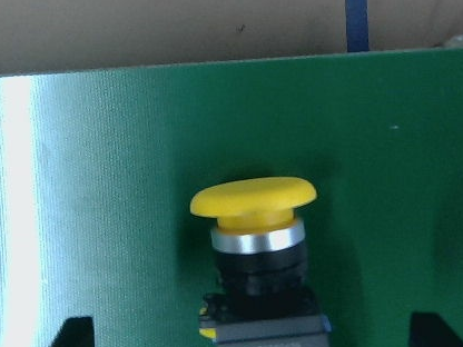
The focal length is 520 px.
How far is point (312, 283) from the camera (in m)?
0.18
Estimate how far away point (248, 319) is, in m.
0.16
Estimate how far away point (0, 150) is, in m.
0.19
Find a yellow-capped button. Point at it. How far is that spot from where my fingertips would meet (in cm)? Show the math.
Where the fingertips would meet: at (248, 326), depth ≈ 16.0 cm
Yellow-capped button: at (250, 206), depth ≈ 16.4 cm
Ahead = object depth - fingertip depth = 16.4 - 16.0 = 0.4 cm
Right of the fingertips ≈ 0.1 cm
Down from the fingertips ≈ -3.7 cm
Total distance = √(ahead² + right² + down²) = √(0.4² + 0.1² + (-3.7)²) = 3.7 cm
